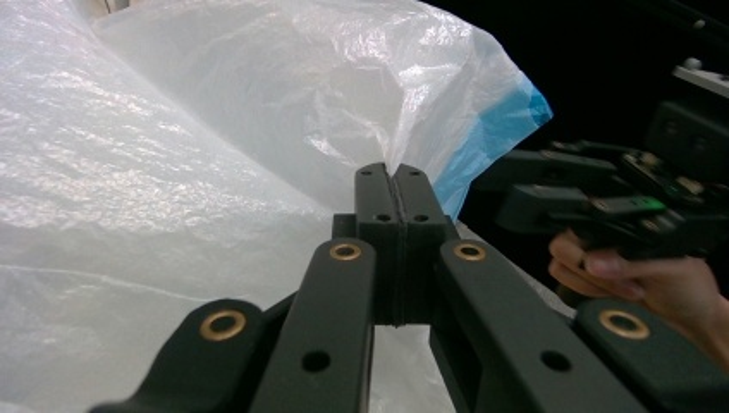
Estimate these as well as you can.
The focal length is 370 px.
Q: How far away from the viewer does point (367, 222) sit (inches)? Answer in a sentence.
A: Point (367, 222) is at a depth of 3.3 inches.
Q: Work out whether point (599, 228) or point (258, 76) is the more distant one. Answer in a sentence.
A: Seen from the camera, of point (599, 228) and point (258, 76) the further one is point (599, 228).
Q: Point (306, 81) — depth (inches)? Answer in a sentence.
A: Point (306, 81) appears at a camera distance of 6.1 inches.
Q: Looking at this photo, what's the depth of point (337, 110) (inches)? Answer in a sentence.
A: Looking through the camera, point (337, 110) is about 5.7 inches away.
